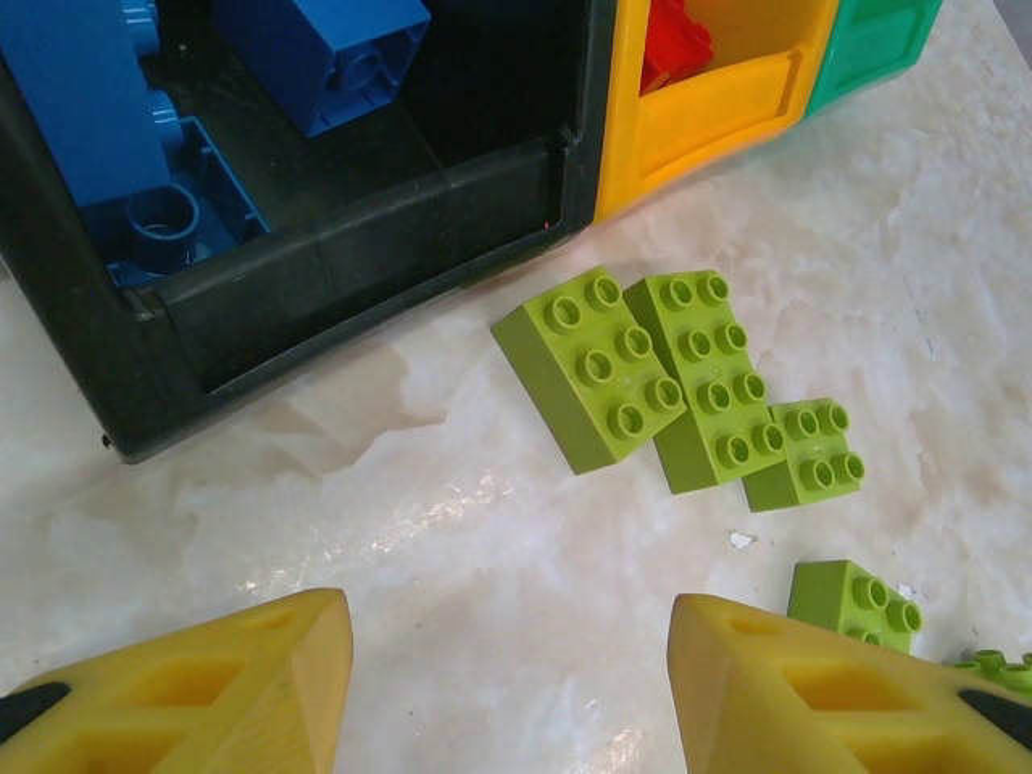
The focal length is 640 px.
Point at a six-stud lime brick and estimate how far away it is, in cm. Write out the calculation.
Pixel: (574, 345)
Endpoints: (547, 294), (637, 447)
Size in pixels = sqrt((637 - 547)^2 + (447 - 294)^2) = 178 px
Actual size ≈ 4.7 cm
Depth = focal length * actual size / size in pixels = 640 * 4.7 / 178 = 16.9 cm
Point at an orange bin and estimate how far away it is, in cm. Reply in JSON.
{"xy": [753, 89], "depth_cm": 20.0}
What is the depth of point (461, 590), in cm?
15.3
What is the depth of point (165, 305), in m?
0.098
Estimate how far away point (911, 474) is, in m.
0.253
